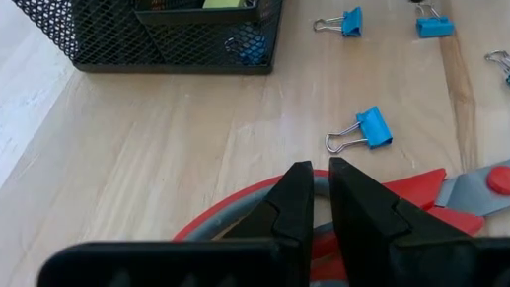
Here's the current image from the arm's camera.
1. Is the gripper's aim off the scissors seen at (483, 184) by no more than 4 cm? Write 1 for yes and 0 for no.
0
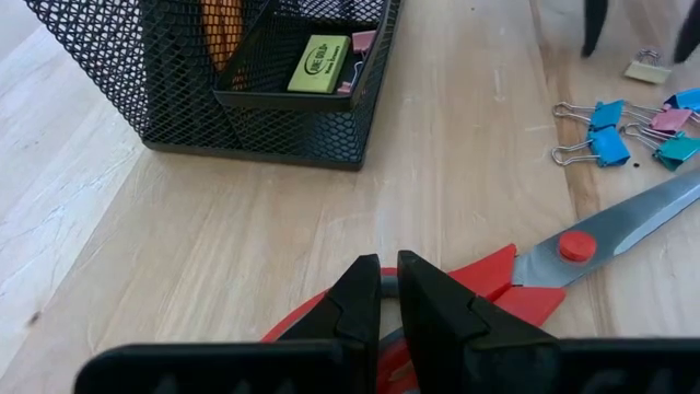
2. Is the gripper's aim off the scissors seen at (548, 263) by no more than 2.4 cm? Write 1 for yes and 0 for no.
0
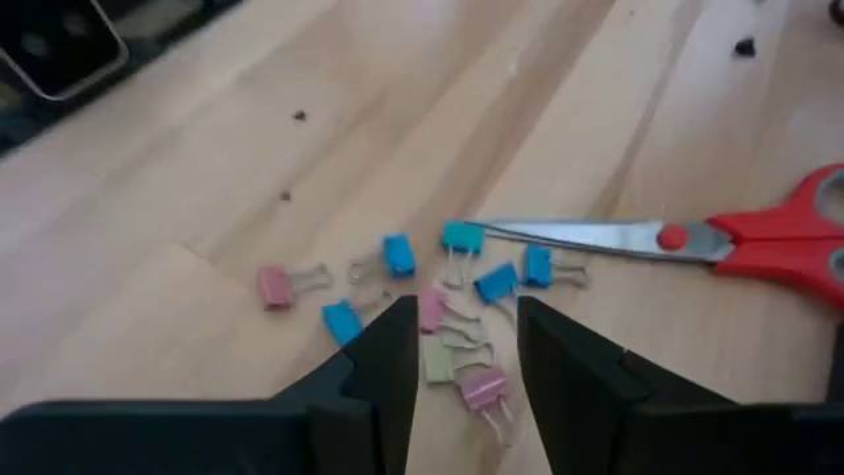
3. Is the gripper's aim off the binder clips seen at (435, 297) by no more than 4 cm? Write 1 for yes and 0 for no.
1
